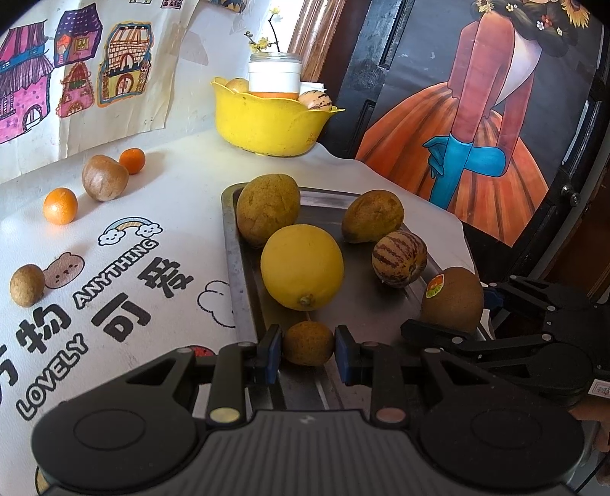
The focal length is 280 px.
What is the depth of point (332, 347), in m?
0.143
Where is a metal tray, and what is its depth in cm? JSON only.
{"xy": [231, 243], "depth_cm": 21.4}
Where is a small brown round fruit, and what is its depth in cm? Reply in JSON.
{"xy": [308, 343], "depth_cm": 13.8}
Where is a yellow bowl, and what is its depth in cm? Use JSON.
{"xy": [267, 121], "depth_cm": 35.2}
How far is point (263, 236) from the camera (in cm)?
22.2
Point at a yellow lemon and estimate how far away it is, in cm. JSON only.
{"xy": [301, 265], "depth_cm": 17.1}
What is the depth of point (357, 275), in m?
0.251
